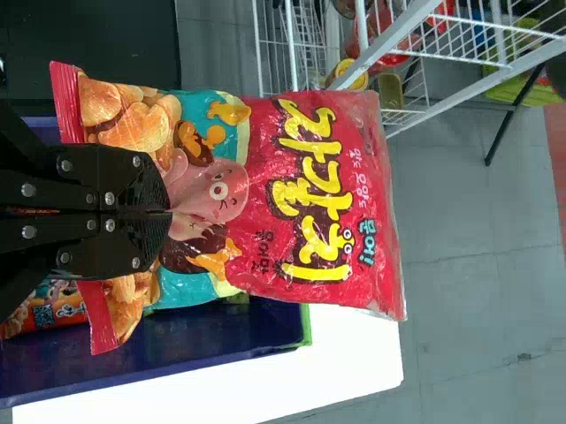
**Question:** Where in the image can you see a snack bag?
**Answer:** (309, 203)

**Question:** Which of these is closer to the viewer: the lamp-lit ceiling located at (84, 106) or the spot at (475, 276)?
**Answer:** The camera can't see the lamp-lit ceiling from here.

